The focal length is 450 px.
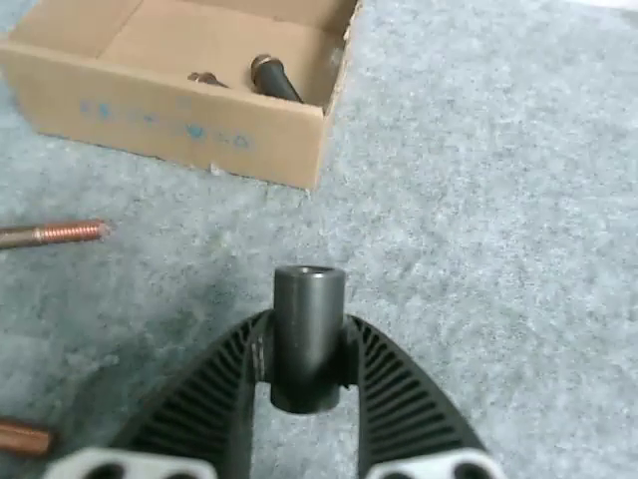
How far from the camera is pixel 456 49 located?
0.316 metres

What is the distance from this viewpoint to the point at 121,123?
0.708 feet

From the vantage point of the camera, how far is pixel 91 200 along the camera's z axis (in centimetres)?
21.4

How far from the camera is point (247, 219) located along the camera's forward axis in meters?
0.217

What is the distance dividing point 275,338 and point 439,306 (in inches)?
4.04

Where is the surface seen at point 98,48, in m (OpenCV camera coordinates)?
(-0.137, -0.113, 0.267)

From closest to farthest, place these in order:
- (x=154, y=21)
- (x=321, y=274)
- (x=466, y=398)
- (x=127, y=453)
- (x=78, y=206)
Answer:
(x=127, y=453), (x=321, y=274), (x=466, y=398), (x=78, y=206), (x=154, y=21)

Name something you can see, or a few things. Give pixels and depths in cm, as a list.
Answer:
- held sleeve (309, 299): 11.6 cm

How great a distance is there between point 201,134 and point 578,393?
0.199 m

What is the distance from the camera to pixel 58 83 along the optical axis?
0.665ft

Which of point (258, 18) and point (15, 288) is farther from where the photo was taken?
point (258, 18)

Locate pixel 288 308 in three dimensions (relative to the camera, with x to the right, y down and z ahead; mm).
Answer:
(-11, 18, 117)

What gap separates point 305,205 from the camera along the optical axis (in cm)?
22.5

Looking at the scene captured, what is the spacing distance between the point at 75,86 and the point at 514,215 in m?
0.220

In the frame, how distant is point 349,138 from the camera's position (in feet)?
0.840

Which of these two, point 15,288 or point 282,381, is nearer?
point 282,381

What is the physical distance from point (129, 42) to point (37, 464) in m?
0.239

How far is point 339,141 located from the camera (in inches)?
10.01
